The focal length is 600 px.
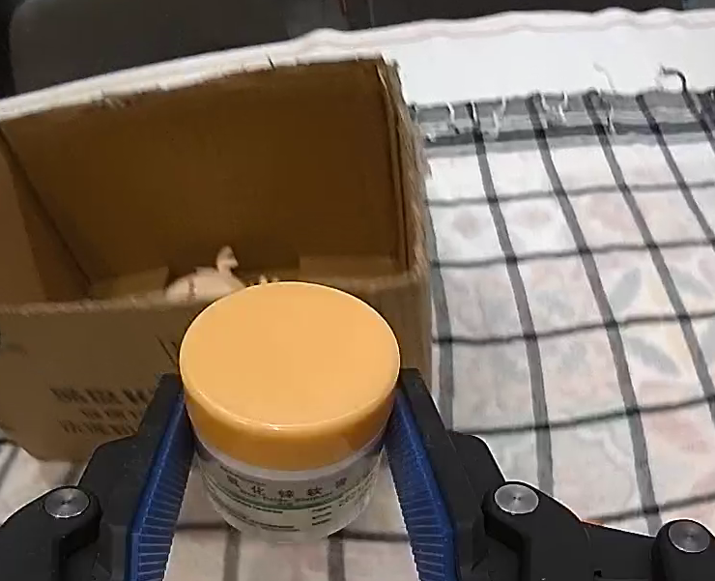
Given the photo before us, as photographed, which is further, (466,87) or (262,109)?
(466,87)

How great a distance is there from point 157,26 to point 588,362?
60.1 centimetres

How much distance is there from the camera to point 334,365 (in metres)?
0.103

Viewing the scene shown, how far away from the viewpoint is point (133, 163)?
316 millimetres

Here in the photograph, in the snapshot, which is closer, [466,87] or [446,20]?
[466,87]

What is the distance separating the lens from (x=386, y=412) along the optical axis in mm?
103

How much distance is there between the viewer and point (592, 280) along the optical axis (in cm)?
35.9

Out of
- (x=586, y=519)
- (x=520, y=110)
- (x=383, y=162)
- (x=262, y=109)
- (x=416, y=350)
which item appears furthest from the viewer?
(x=520, y=110)

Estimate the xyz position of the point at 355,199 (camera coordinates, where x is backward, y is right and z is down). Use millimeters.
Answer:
(-342, -1, -52)

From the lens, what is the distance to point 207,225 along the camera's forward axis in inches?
13.99

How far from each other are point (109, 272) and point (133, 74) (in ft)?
1.191

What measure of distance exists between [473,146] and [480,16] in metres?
0.289

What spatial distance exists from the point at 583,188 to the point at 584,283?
94 mm

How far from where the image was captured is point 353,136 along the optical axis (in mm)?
307

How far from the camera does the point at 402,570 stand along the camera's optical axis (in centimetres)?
26.0

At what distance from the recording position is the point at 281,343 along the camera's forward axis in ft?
0.347

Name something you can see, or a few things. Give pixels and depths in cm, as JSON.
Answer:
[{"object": "box", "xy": [125, 351], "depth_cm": 20.8}, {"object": "checked cloth", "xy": [665, 343], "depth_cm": 32.1}, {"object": "orange lid", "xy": [288, 372], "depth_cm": 10.1}]

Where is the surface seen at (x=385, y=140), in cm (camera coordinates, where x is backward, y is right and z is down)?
(-30.9, 1.5, -7.9)
